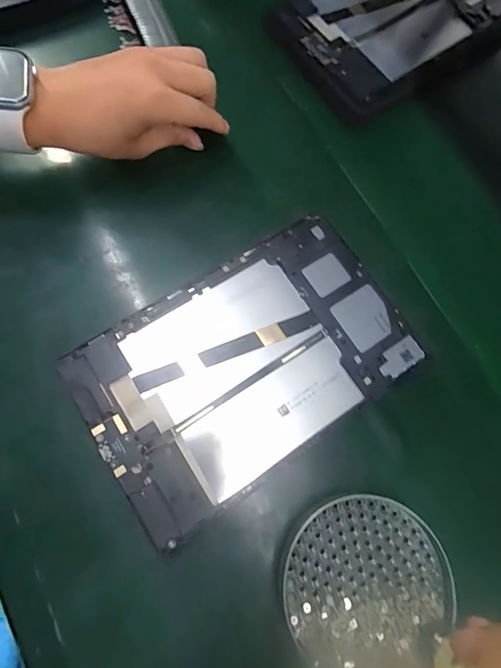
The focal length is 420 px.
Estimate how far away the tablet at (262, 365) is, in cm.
31.2
